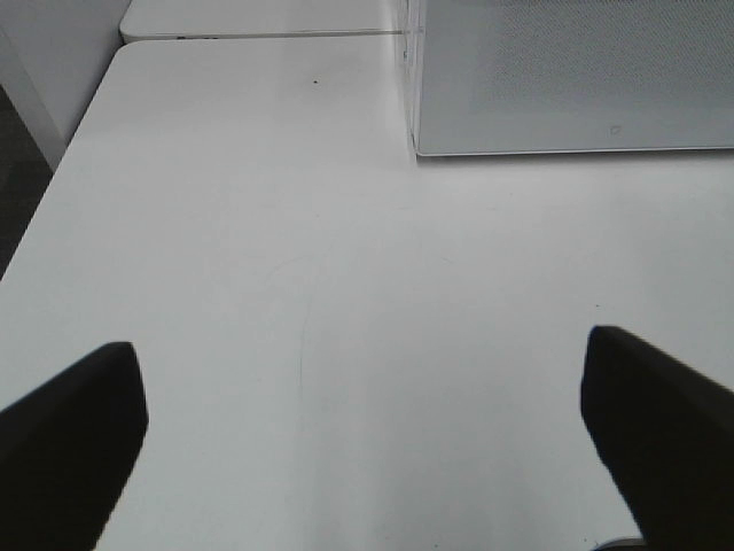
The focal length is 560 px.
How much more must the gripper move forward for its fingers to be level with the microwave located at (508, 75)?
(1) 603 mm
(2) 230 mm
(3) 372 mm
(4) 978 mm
3

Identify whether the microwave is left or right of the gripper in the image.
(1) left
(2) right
2

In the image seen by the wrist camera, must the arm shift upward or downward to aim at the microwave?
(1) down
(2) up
2

